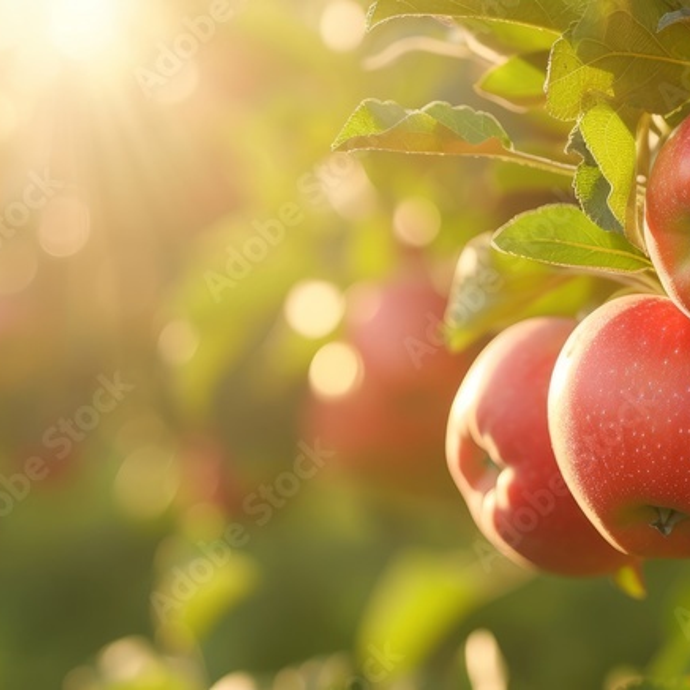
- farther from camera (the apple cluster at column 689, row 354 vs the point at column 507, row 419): The point at column 507, row 419.
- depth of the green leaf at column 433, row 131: 0.545 m.
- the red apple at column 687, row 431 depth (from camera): 0.515 m.
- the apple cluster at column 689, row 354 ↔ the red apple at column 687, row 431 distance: 0.021 m.
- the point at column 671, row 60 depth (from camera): 0.513 m.
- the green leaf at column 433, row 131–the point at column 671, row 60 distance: 0.071 m.
